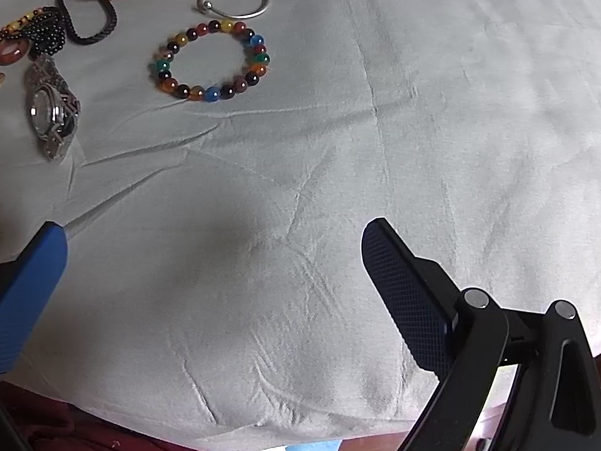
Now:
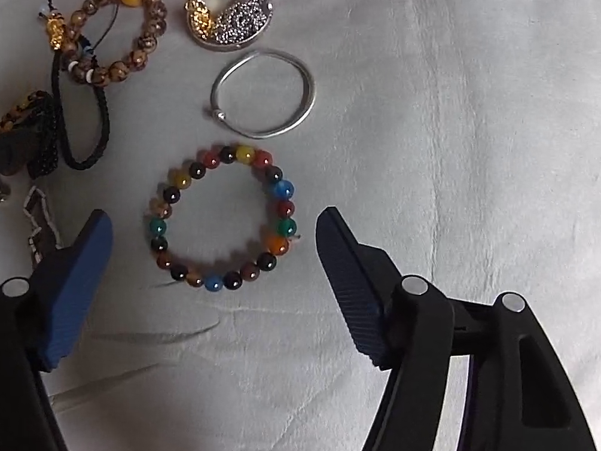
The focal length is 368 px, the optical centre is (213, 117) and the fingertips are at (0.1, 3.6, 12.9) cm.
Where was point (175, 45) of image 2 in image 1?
out of view
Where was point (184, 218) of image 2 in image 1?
[183, 61]
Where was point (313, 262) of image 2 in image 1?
[284, 80]
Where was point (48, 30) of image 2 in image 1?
out of view
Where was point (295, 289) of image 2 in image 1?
[275, 97]
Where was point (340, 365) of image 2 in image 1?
[325, 143]
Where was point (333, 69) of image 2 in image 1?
out of view
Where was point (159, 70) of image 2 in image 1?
out of view
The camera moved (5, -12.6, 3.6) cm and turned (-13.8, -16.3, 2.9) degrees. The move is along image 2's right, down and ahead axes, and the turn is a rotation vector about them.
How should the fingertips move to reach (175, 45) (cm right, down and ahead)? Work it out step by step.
Same point in image 1: out of view, so can't triangulate
Depth by eye ≈ 19.8 cm
Right of the camera = (x - centre x) * depth / focal length = (175 - 213) * 19.8 / 368 = -2.0 cm
Down from the camera = (y - centre y) * depth / focal length = (45 - 117) * 19.8 / 368 = -3.9 cm
From the fingertips = (right, down, depth) - fingertips = (-2.0, -3.9, 19.8) - (0.1, 3.6, 12.9) = (-2.1, -7.5, 6.9) cm
Would closing now pinch that exact spot? no
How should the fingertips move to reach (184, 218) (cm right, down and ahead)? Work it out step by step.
Same point in image 1: (183, 61)
Lens distortion: small
With the camera's turn undone = (183, 61) rotated by (13.8, 16.3, -2.9) degrees = (285, -39)
Parallax in y = -39 - 218 = -257 px
Pixels from centre = -39 - 117 = -156 px
Depth = (focal length * move down - pixels from centre * move ahead) / parallax = (368 * (-12.6) - (-156) * 3.6) / (-257) = (-4636.8 - (-561.6)) / (-257) = -4075.2 / (-257) = 15.9 cm
Right of the camera = (x - centre x) * depth / focal length = (184 - 213) * 15.9 / 368 = -1.3 cm
Down from the camera = (y - centre y) * depth / focal length = (218 - 117) * 15.9 / 368 = 4.4 cm
From the fingertips = (right, down, depth) - fingertips = (-1.3, 4.4, 15.9) - (0.1, 3.6, 12.9) = (-1.4, 0.8, 3.0) cm
Would closing now pinch that exact spot? no
